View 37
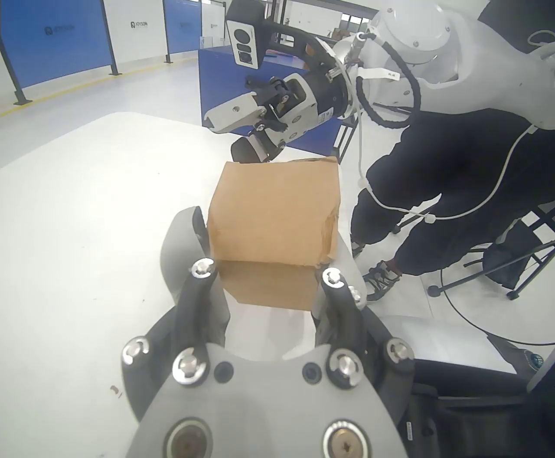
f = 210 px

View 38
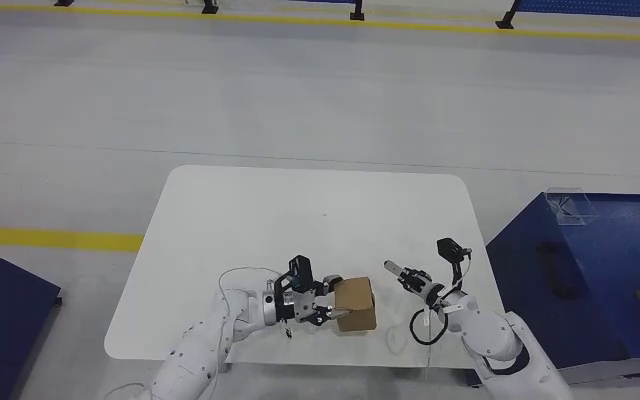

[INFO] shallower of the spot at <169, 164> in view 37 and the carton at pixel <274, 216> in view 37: carton at pixel <274, 216> in view 37
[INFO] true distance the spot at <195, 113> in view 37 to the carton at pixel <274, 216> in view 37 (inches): 107.7
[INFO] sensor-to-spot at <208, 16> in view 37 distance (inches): 165.1
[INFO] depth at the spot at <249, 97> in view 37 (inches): 7.3
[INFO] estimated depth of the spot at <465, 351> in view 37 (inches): 20.1
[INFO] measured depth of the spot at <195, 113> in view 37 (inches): 92.3
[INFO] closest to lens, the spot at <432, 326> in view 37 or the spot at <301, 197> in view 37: spot at <301, 197> in view 37
